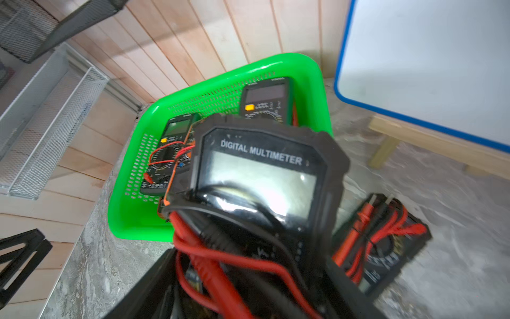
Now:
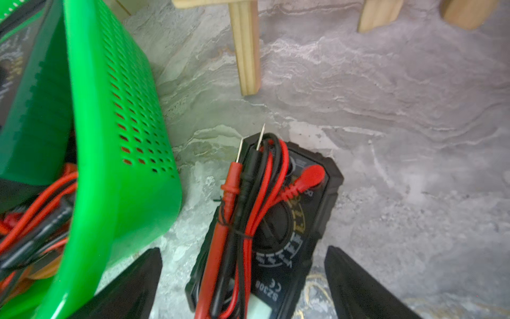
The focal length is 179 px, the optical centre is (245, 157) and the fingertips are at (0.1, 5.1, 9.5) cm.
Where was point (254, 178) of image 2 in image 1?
[383, 217]
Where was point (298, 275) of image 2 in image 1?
[392, 274]
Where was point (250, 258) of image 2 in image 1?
[368, 253]
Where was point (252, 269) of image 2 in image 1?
[366, 258]
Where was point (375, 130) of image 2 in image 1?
[458, 222]
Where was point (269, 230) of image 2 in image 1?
[379, 245]
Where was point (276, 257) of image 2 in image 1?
[379, 260]
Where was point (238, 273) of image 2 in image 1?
[358, 256]
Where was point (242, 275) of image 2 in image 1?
[364, 259]
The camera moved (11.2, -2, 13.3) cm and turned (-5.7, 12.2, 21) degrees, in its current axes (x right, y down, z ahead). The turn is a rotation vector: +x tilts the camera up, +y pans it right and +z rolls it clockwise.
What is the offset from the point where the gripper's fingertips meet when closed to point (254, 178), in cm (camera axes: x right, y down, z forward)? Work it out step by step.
Match in image 1: (383, 217)
Lens distortion: small
With the camera's turn undone = (383, 217) rotated by (5.7, -12.2, -21) degrees = (336, 153)
Disparity in x = 336 - 254 = 82 px
Pixels from centre = 336 - 245 = 91 px
Depth = (focal length * move right - pixels from centre * move ahead) / disparity = (179 * 11.2 - 91 * 13.3) / 82 = (2004.8 - 1210.3) / 82 = 794.5 / 82 = 9.7 cm
Right of the camera = (x - centre x) * depth / focal length = (254 - 245) * 9.7 / 179 = 0.5 cm
Down from the camera = (y - centre y) * depth / focal length = (178 - 157) * 9.7 / 179 = 1.1 cm
From the fingertips = (right, down, depth) - fingertips = (0.5, 1.1, 9.7) - (0.1, 5.1, 9.5) = (0.4, -4.0, 0.2) cm
Between the fingers? no
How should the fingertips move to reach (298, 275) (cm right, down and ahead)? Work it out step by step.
Match in image 1: (392, 274)
Lens distortion: small, but non-square pixels can throw off triangulation
Estimated depth: about 9.7 cm
Right of the camera: about 2.9 cm
Down from the camera: about 6.0 cm
From the fingertips = (right, down, depth) - fingertips = (2.9, 6.0, 9.7) - (0.1, 5.1, 9.5) = (2.8, 0.9, 0.2) cm
Between the fingers? maybe
